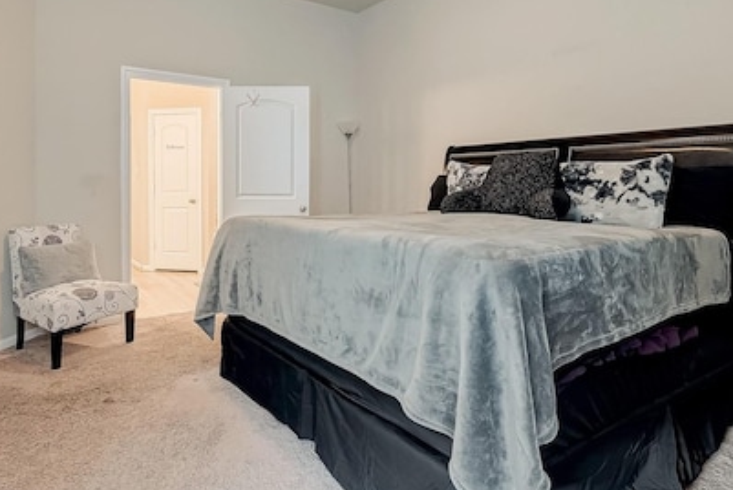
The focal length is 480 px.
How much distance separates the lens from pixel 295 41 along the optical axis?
15.8 ft

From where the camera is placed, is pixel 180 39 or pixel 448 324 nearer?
pixel 448 324

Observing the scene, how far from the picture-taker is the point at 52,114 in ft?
11.4

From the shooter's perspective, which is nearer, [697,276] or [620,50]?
[697,276]

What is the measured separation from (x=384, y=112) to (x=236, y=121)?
155cm

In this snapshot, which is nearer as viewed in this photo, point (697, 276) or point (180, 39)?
point (697, 276)

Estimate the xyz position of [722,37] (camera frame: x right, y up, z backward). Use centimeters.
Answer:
(193, 115, -271)

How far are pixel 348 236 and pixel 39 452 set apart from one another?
5.43ft

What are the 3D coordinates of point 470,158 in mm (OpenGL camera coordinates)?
(829, 724, -3951)

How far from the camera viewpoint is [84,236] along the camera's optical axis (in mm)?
3669

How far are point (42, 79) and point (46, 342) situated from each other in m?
1.99

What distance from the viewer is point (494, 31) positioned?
383cm

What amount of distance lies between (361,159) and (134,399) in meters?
3.42

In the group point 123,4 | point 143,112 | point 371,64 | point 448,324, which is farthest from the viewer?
point 143,112

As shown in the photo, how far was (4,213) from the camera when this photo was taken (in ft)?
10.5

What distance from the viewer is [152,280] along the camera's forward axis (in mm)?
5781

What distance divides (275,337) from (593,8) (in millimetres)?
2945

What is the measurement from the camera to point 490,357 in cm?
138

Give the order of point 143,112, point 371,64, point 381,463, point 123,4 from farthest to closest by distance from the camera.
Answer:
point 143,112 > point 371,64 > point 123,4 > point 381,463

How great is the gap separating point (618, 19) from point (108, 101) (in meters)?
3.82

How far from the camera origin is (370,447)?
182cm

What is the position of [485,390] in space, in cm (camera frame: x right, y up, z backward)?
(31, -38, -138)

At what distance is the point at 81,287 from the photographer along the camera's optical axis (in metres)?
3.14
